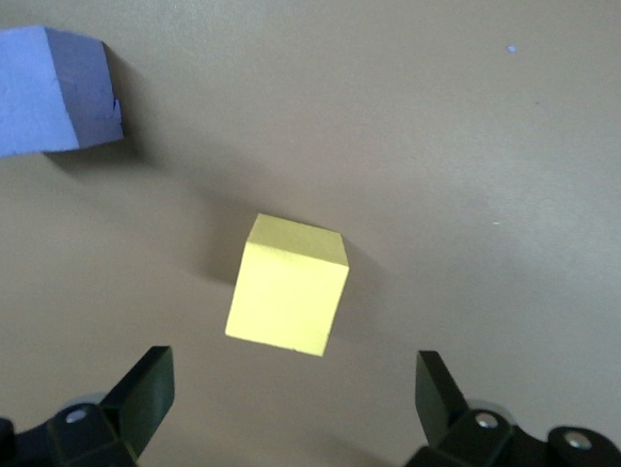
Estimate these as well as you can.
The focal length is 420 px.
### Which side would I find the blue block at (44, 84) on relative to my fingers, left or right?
Left.

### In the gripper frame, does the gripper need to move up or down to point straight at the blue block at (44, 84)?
Up.

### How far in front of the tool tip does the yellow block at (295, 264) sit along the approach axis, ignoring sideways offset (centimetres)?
7.2 centimetres.

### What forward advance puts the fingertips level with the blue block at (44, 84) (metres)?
0.058 metres.

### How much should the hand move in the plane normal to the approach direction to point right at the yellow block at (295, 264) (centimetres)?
Left 0.5 centimetres, up 2.8 centimetres.

